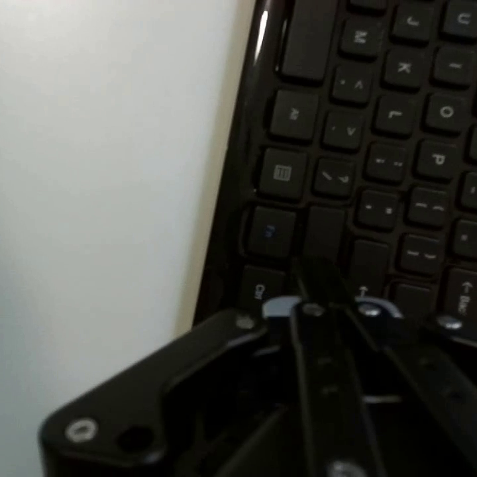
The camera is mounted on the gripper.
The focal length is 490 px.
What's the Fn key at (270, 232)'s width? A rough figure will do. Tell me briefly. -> Around 17mm across.
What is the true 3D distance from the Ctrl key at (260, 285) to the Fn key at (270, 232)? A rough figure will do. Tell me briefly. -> About 21mm apart.
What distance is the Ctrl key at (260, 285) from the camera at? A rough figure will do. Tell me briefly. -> It's about 192mm away.
